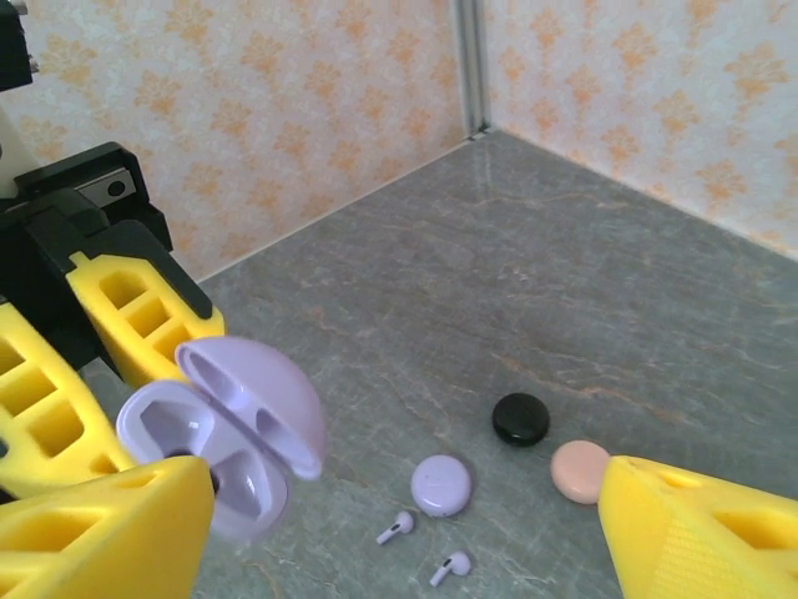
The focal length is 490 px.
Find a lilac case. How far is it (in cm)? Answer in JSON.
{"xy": [247, 412], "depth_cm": 12.3}
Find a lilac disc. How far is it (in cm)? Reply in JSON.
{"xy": [442, 479], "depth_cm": 39.3}
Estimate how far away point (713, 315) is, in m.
0.479
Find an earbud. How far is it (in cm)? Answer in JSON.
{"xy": [458, 564], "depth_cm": 35.4}
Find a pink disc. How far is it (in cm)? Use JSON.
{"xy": [580, 462], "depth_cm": 38.2}
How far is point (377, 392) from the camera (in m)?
0.489
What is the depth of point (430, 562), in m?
0.369
